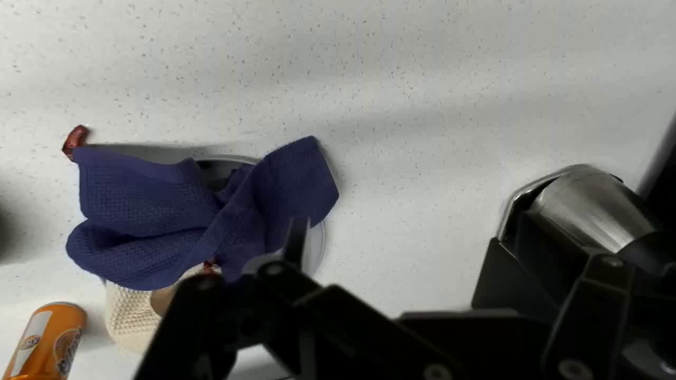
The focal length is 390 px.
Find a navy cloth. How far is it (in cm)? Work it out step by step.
Location: (162, 225)
Opposite edges: (87, 219), (330, 208)
Apparent size = √((330 - 87)² + (219 - 208)²) = 243 px
Physical size ≈ 24.9 cm
Distance from the camera = focal length · physical size / apparent size = 390 · 24.9 / 243 = 40.0 cm
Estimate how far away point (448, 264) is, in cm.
63.0
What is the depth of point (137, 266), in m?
0.38
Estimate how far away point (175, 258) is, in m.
0.38
